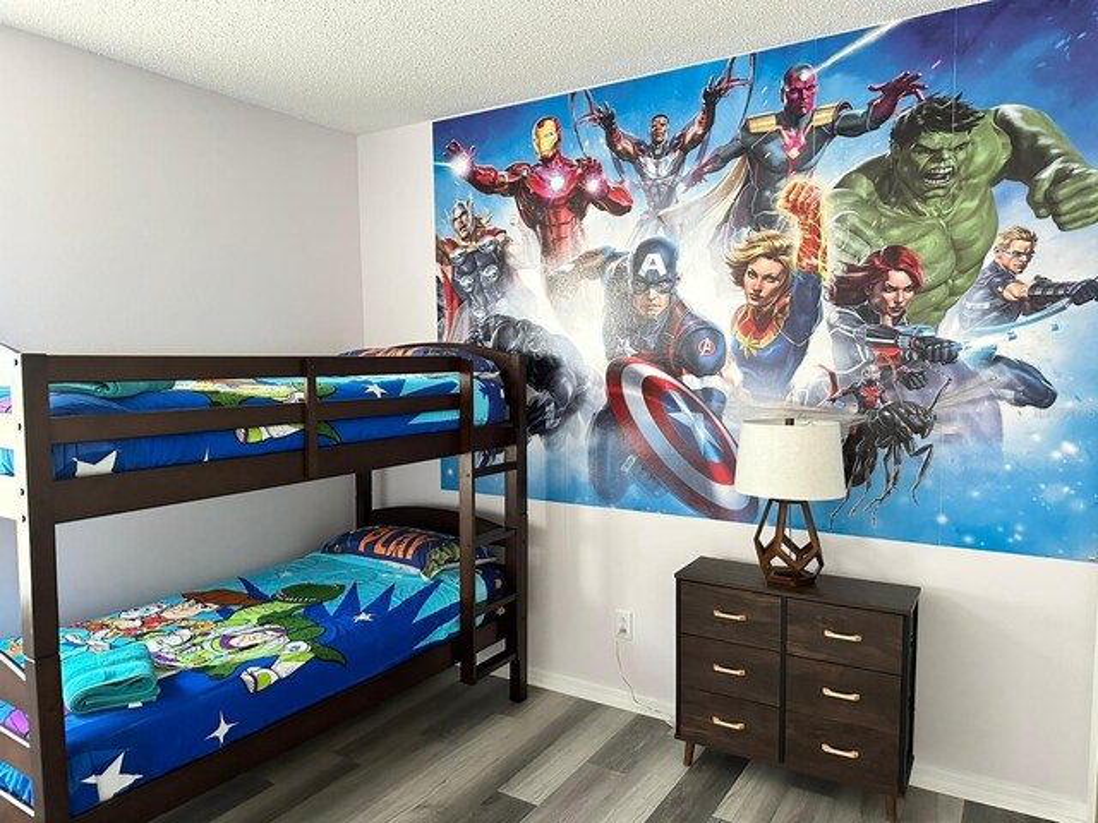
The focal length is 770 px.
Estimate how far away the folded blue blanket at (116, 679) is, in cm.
196.1
